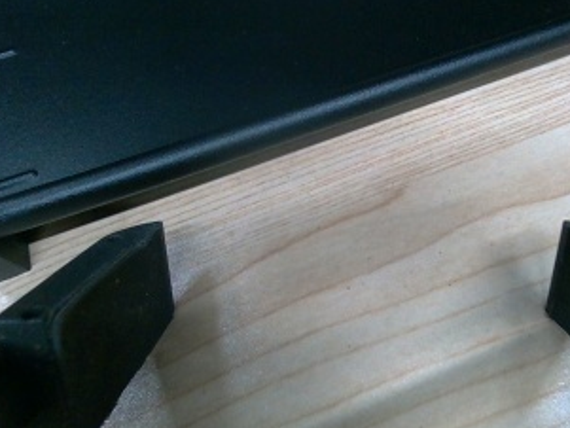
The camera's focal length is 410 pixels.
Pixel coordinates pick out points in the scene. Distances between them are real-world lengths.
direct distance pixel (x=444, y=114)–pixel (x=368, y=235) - 5.7 centimeters.
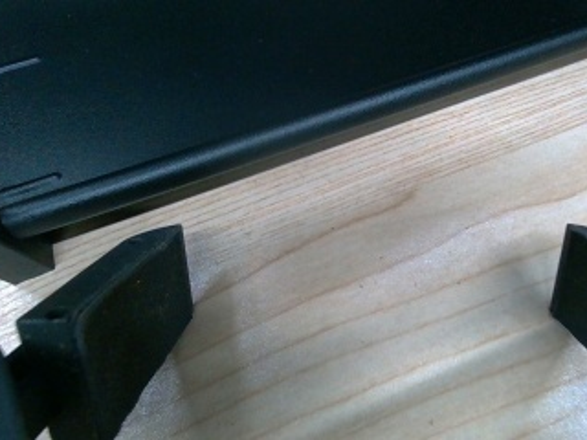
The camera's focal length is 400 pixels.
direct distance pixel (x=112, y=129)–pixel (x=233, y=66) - 4.6 centimeters.
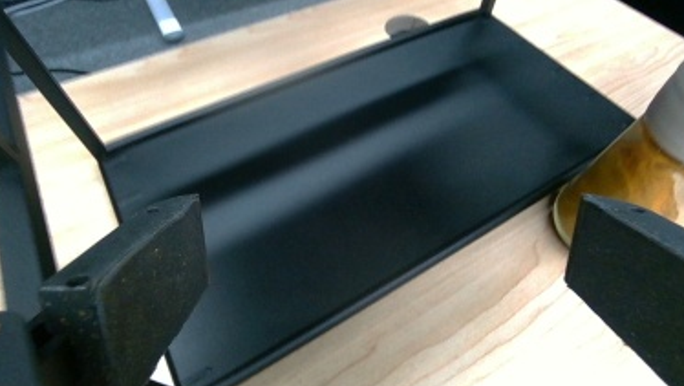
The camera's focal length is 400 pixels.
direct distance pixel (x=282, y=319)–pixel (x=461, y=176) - 15.9 centimeters.
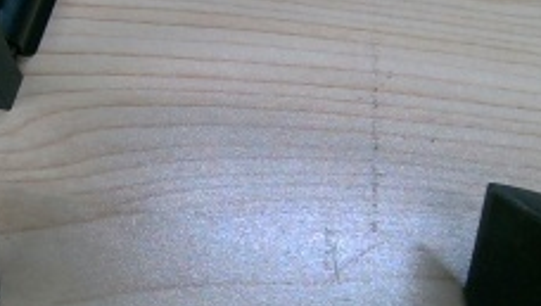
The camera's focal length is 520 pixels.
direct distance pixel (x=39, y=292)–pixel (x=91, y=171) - 3.4 centimeters.
